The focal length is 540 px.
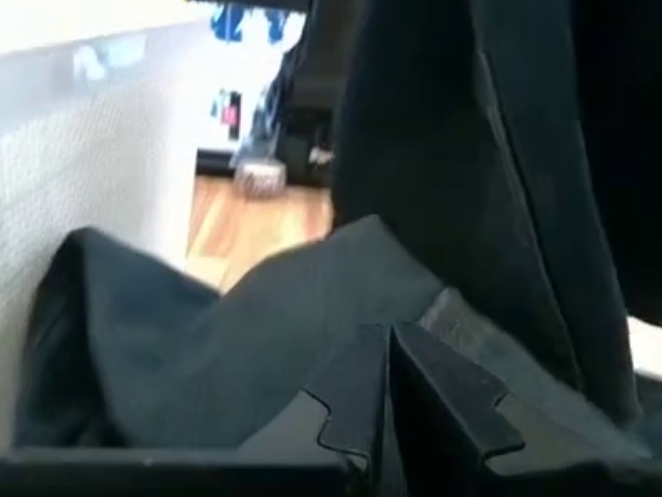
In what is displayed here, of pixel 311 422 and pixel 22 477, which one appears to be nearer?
pixel 22 477

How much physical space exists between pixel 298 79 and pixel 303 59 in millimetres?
25

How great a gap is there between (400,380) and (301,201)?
0.618 m

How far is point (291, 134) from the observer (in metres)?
0.690

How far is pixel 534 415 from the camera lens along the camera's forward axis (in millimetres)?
65

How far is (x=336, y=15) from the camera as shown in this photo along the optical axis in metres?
0.598

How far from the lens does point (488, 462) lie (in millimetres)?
55

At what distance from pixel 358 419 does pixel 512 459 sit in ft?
0.060

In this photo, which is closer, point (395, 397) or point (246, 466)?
point (246, 466)

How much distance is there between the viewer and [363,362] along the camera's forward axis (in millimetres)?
83

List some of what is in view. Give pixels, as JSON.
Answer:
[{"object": "dark cloth", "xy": [363, 317]}]

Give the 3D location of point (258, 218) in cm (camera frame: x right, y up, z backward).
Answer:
(-8.5, 3.5, -63.0)

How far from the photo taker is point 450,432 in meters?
0.064

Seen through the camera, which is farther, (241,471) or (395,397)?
(395,397)

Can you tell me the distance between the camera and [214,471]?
0.034 metres

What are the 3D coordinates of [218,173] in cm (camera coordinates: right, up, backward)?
(-15.4, 10.2, -73.3)

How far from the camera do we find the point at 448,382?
2.95 inches
